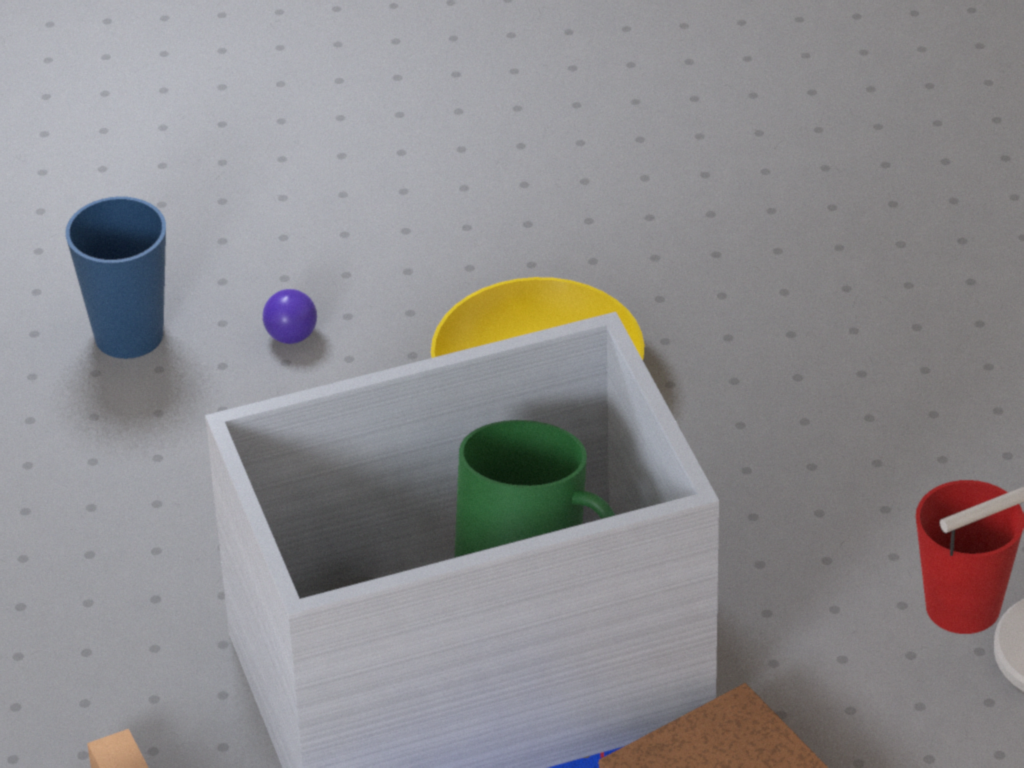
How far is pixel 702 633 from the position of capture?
2.699 metres

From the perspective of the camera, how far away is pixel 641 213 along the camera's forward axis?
3.166 m

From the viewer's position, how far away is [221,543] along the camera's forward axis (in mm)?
2763

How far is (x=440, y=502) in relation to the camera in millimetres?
2806

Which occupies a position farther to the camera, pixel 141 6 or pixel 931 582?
pixel 141 6

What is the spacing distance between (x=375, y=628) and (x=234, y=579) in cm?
19.2

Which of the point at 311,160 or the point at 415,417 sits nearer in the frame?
the point at 415,417

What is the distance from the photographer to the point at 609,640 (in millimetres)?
2672

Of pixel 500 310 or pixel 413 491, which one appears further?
pixel 500 310

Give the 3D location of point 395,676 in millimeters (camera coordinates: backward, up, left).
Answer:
(-2623, -196, 78)

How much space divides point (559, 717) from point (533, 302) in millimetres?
463

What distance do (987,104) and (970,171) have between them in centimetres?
8.8

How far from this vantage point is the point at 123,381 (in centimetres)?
303.7

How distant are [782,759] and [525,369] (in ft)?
1.070

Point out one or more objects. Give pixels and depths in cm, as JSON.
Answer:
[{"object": "ball", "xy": [289, 316], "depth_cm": 303.4}]

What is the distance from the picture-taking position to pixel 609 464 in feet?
9.302

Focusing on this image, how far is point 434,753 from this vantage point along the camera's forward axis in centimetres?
268.8

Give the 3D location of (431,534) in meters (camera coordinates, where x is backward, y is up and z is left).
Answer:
(-2.825, -0.108, 0.058)
